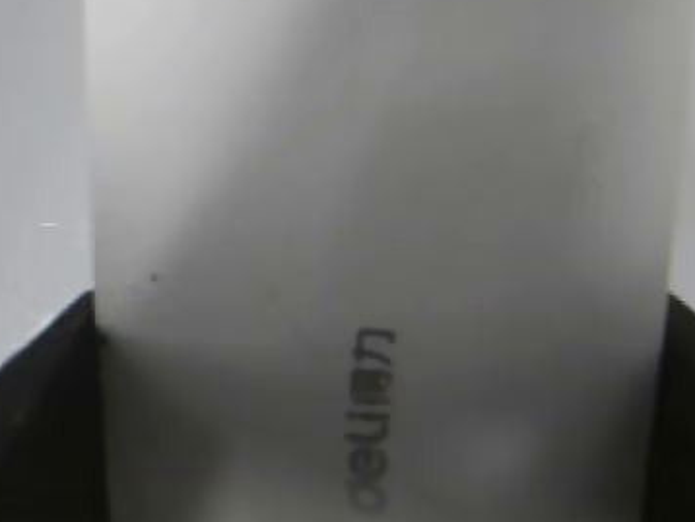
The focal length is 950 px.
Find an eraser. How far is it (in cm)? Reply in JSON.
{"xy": [385, 150], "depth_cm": 9.8}
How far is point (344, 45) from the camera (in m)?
0.095
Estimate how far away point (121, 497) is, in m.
0.107
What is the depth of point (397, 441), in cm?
10.6
